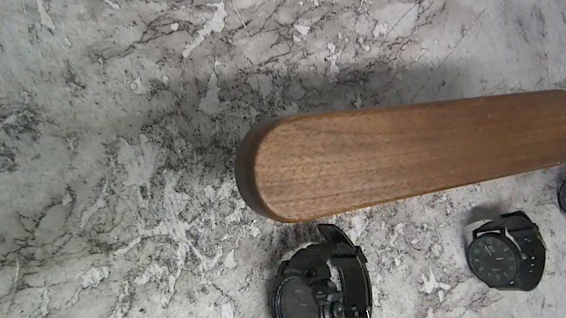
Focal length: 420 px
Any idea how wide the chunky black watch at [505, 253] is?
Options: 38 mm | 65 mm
65 mm
